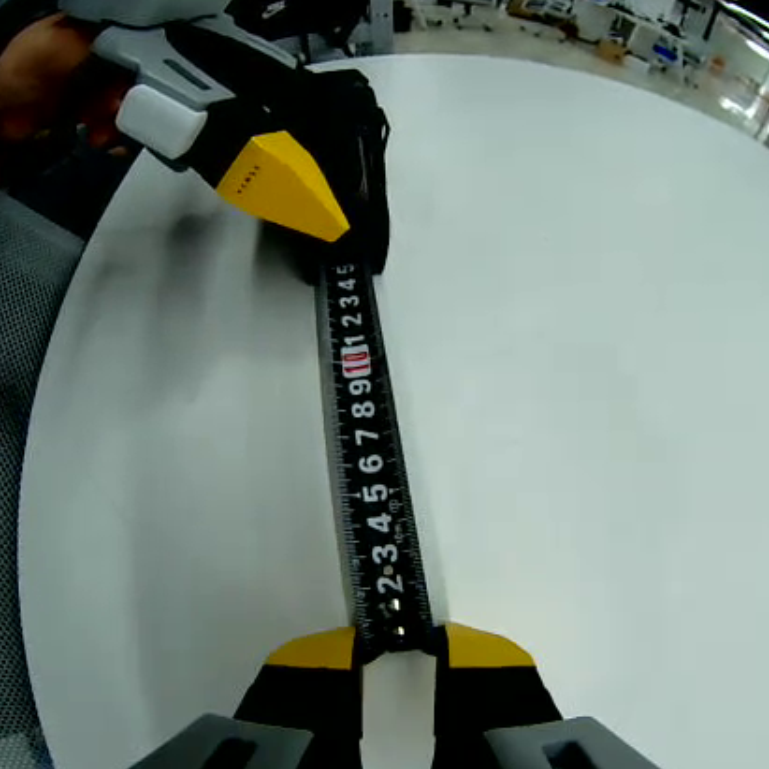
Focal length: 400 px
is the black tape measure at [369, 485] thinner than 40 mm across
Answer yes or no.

Yes.

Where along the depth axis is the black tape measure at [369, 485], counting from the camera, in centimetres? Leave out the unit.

12.1

